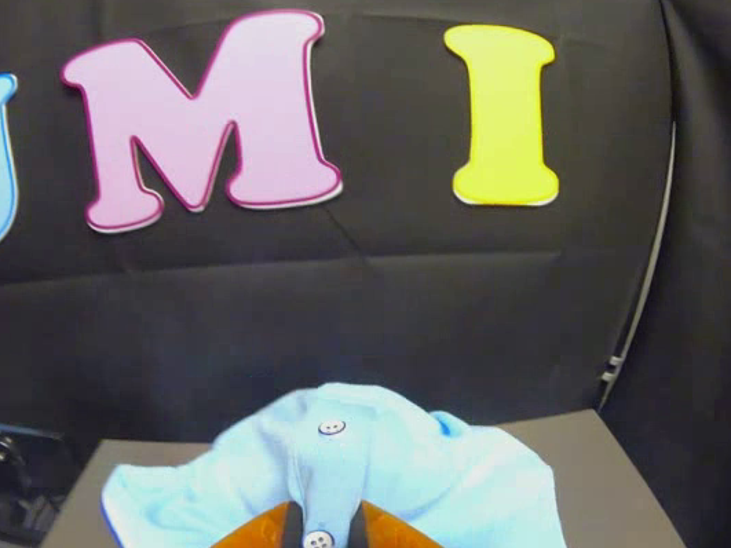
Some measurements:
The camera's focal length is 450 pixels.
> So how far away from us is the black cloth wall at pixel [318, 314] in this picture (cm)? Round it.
64 centimeters.
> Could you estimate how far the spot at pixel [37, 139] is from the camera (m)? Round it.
0.50 meters.
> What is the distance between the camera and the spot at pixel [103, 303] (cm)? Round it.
58 centimeters.
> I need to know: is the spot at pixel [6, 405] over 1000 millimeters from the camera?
Nope.
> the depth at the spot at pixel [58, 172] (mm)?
521 millimeters.
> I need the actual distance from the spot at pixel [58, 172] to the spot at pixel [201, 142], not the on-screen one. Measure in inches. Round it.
9 inches.
